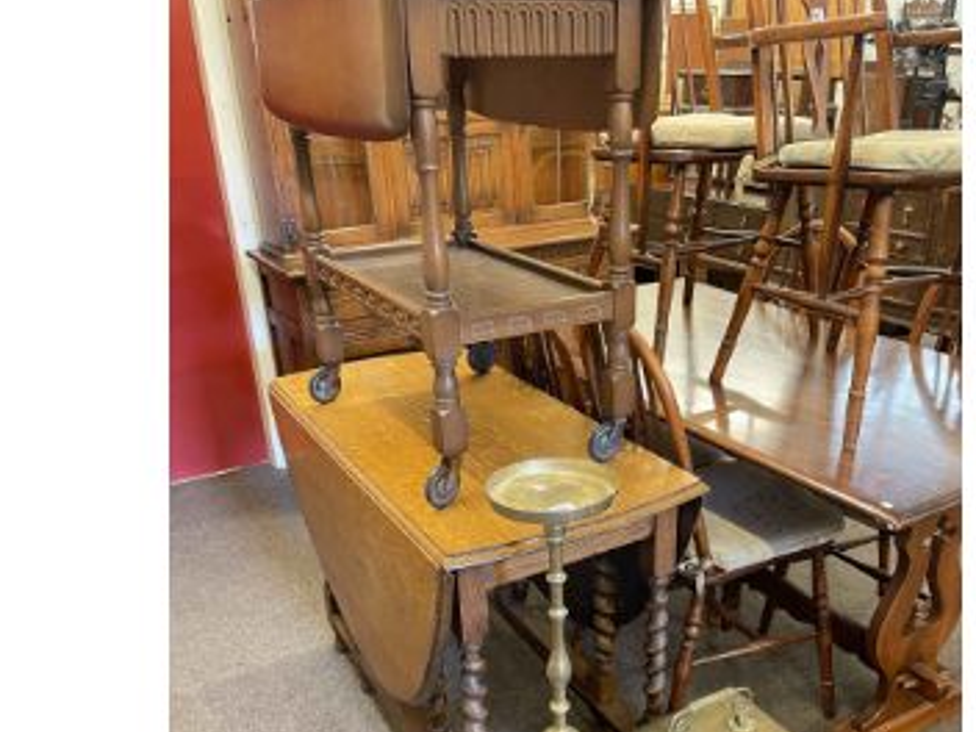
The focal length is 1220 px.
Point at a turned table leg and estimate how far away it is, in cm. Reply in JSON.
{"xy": [439, 314], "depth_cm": 158.4}
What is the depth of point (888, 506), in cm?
183.8
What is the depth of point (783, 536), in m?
2.060
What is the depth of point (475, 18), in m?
1.478
